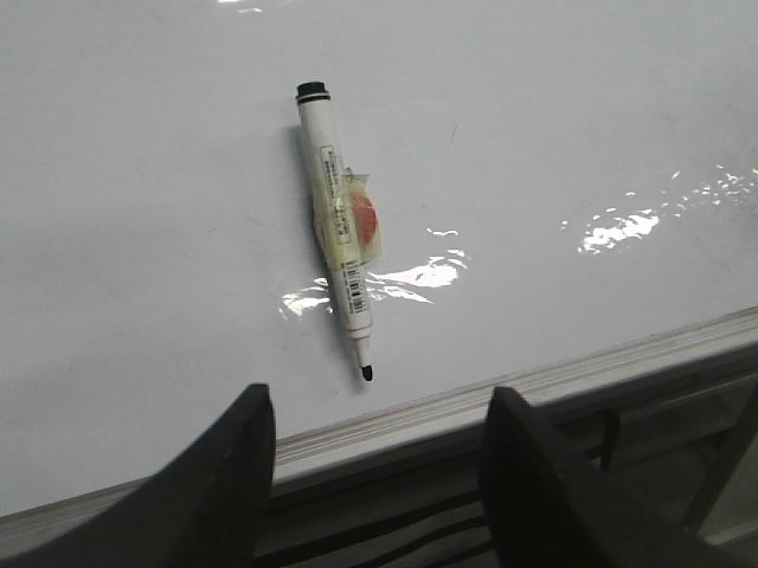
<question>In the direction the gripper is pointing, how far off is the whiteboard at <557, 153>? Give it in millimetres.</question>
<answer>215 millimetres.</answer>
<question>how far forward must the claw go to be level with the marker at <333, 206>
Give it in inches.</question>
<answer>6.2 inches.</answer>
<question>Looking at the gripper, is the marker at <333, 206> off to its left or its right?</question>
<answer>Left.</answer>
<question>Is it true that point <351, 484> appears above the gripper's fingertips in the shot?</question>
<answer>No.</answer>
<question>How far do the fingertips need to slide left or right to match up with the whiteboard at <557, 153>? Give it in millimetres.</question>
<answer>98 millimetres to the right.</answer>
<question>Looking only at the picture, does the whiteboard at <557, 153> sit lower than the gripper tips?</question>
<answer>No.</answer>
